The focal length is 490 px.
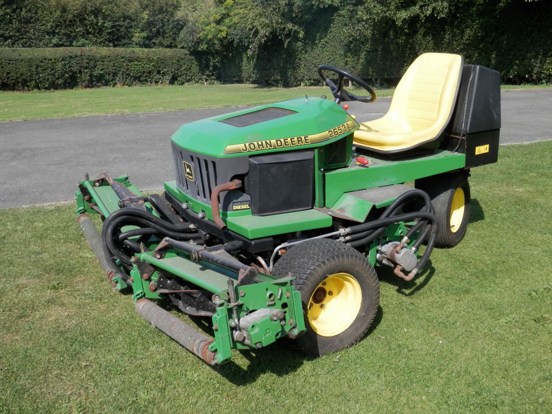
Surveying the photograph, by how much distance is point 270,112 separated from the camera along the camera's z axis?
392cm

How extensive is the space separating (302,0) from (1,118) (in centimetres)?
1397

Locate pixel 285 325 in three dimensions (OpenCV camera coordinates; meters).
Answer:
(0.05, 0.69, 2.88)

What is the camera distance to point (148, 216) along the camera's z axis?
12.1 feet

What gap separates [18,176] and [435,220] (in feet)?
21.3

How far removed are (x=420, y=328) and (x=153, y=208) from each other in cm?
243

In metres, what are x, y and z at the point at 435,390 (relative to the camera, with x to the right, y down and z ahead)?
(0.97, 1.12, 3.00)

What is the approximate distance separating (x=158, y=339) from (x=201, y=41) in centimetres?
2690

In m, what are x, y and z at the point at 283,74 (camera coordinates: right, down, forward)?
(0.40, -6.98, 25.88)

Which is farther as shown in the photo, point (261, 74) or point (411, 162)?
point (261, 74)

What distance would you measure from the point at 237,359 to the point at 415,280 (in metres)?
1.90

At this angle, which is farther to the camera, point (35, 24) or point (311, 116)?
point (35, 24)

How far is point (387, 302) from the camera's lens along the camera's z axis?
13.3ft

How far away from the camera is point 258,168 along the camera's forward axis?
11.2ft

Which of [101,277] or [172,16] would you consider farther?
[172,16]

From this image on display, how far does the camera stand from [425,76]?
4.98 meters

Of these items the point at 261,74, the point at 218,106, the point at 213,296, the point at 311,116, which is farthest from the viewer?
the point at 261,74

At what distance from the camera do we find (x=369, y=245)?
396cm

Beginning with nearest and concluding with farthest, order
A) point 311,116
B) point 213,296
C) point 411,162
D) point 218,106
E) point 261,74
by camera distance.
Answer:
point 213,296 < point 311,116 < point 411,162 < point 218,106 < point 261,74

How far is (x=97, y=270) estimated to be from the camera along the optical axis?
4.59 meters

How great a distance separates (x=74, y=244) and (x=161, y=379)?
261 cm

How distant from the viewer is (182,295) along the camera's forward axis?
3.43 m

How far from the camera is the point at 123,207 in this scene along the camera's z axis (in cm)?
413
